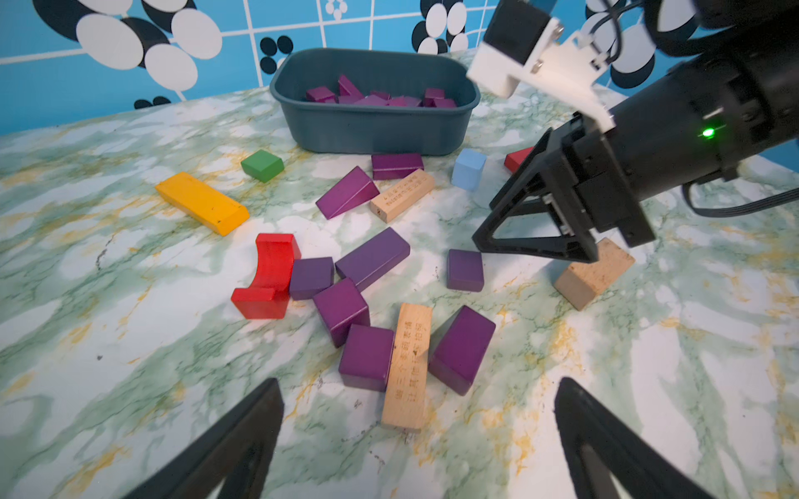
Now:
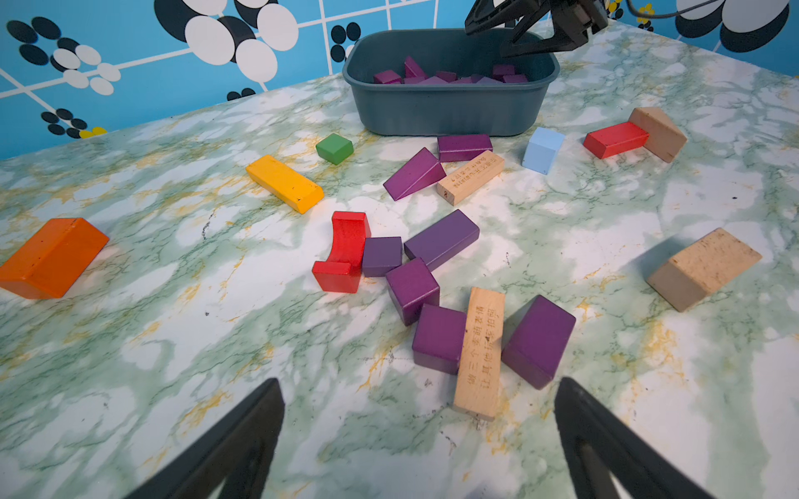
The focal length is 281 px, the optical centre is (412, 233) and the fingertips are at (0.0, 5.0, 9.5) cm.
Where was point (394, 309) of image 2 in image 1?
[323, 332]
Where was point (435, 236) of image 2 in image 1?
[367, 255]
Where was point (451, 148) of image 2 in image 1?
[384, 167]
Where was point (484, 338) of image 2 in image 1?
[411, 352]
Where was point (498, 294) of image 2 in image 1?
[426, 308]
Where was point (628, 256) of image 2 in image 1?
[539, 264]
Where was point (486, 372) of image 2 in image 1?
[413, 386]
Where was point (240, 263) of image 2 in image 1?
[146, 295]
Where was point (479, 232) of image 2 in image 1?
[410, 248]
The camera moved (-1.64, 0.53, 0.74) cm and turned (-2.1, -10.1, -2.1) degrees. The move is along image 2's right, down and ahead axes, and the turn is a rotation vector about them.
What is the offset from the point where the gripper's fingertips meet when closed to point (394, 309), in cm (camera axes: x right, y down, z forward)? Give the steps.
In image 1: (323, 332)
Lens distortion: small
Without the rotation = (323, 332) rotated by (2.1, 10.1, 2.1) degrees = (373, 315)
Disparity in x = 373 - 394 = -21 px
Pixels from centre = 373 - 412 = -39 px
Depth = (focal length * move right - pixels from centre * move ahead) / disparity = (281 * (-1.64) - (-39) * 0.74) / (-21) = (-460.84 - (-28.86)) / (-21) = -431.98 / (-21) = 20.6 cm
Right of the camera ≈ -1.4 cm
Down from the camera ≈ 5.2 cm
Offset = (right, down, depth) - fingertips = (-1.4, 5.2, 20.6) - (0.0, 5.0, 9.5) = (-1.4, 0.2, 11.1) cm
Would closing now pinch that exact spot? no
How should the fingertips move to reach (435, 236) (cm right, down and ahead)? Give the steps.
In image 1: (367, 255)
Lens distortion: small
Without the rotation = (367, 255) rotated by (2.1, 10.1, 2.1) degrees = (416, 244)
Disparity in x = 416 - 435 = -19 px
Pixels from centre = 416 - 412 = 4 px
Depth = (focal length * move right - pixels from centre * move ahead) / disparity = (281 * (-1.64) - 4 * 0.74) / (-19) = (-460.84 - 2.96) / (-19) = -463.8 / (-19) = 24.4 cm
Right of the camera = (x - centre x) * depth / focal length = (435 - 412) * 24.4 / 281 = 2.0 cm
Down from the camera = (y - centre y) * depth / focal length = (236 - 233) * 24.4 / 281 = 0.3 cm
Offset = (right, down, depth) - fingertips = (2.0, 0.3, 24.4) - (0.0, 5.0, 9.5) = (2.0, -4.7, 14.9) cm
Would closing now pinch that exact spot? no
